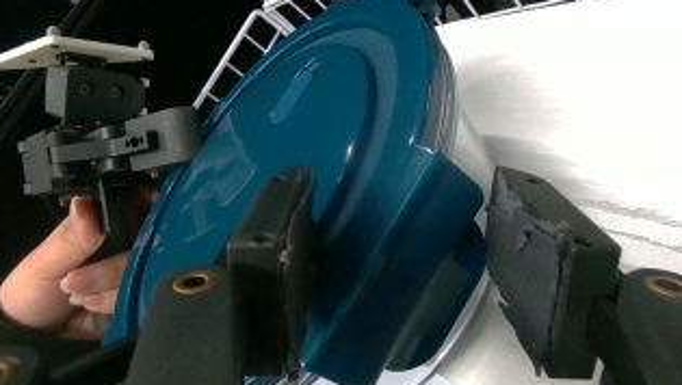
How far apart, point to point, are point [561, 366] and point [239, 329]? (Unit: centimetres)
5.1
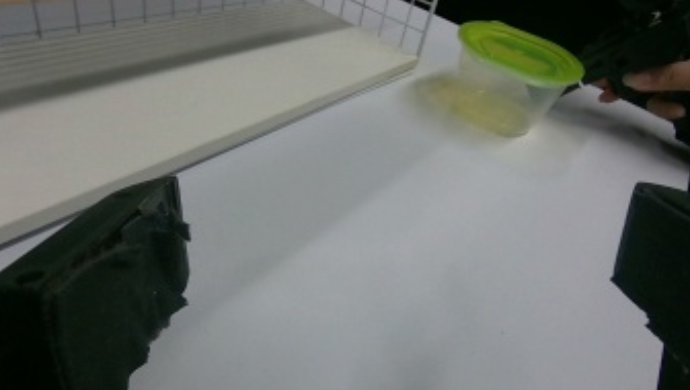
How far apart, point to point, are point [15, 46] and point [479, 339]? (Unit: centimetres)
32.7
